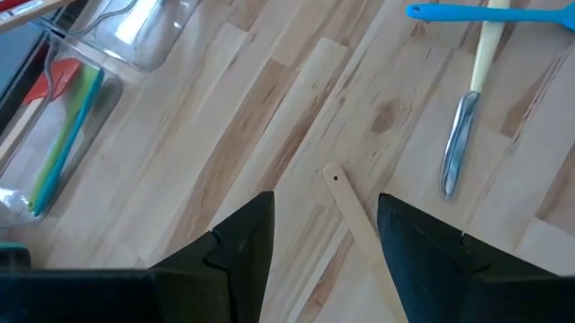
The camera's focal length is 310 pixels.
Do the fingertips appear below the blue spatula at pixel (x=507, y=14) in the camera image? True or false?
True
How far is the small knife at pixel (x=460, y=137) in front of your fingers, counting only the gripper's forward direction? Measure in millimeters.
187 millimeters
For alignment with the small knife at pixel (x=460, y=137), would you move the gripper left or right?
Right
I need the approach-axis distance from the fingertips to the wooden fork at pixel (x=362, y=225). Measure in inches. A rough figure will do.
6 inches
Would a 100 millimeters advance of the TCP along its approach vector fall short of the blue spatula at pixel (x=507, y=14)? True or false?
True
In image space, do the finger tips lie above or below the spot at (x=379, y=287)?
Above
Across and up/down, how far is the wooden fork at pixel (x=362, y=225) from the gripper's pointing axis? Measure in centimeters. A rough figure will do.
Right 6 centimeters, down 11 centimeters
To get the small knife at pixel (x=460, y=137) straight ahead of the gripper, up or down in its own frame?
Down
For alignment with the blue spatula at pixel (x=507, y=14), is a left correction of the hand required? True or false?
False
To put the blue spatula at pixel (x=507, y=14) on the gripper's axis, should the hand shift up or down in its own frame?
Up
